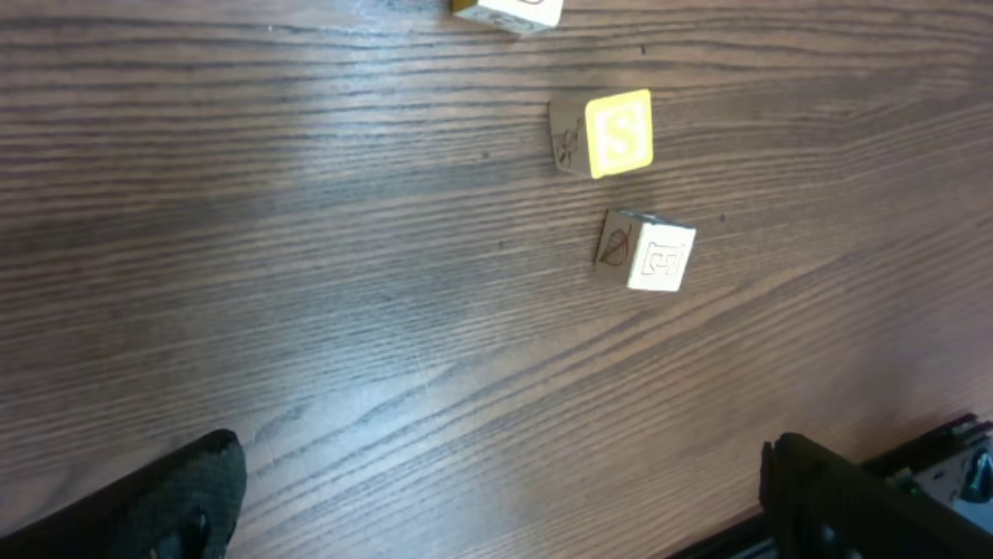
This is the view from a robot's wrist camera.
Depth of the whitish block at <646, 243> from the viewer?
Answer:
The whitish block at <646, 243> has a depth from the camera of 0.22 m.
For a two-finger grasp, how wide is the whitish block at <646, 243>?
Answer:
The whitish block at <646, 243> measures 0.04 m across.
